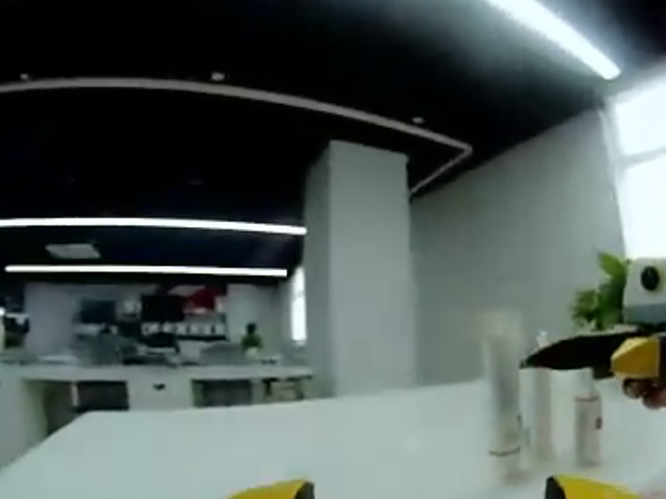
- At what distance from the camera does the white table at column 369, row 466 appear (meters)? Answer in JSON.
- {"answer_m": 0.45}
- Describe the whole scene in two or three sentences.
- A broad white table fills the foreground, with a few pale, slim containers standing toward its right side and a yellow and black gripper-like device beside them. Behind it are a square pillar, a plain pale wall, green leaves and a bright window on the right. Cluttered desks stand in the background on the left, under a dark ceiling with long strip lights.
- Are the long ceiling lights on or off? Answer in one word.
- On
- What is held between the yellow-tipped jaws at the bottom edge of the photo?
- Nothing; they are apart and empty.
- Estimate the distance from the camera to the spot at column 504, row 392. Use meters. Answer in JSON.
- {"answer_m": 0.36}
